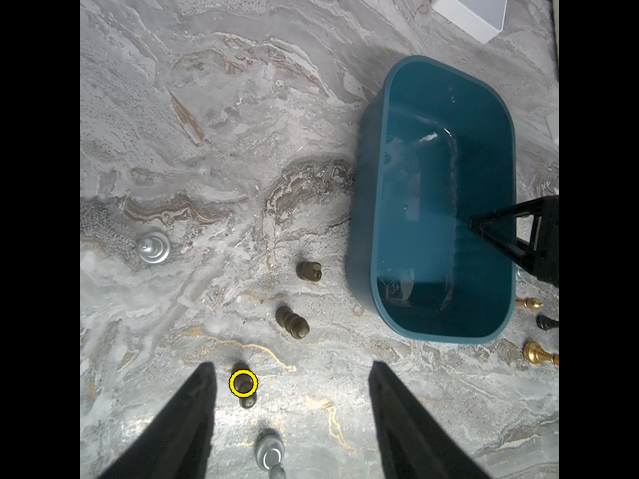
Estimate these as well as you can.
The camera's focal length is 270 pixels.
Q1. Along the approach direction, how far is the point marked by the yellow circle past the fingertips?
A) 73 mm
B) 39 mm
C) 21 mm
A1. A

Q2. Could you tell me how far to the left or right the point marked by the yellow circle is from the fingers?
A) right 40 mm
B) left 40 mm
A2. B

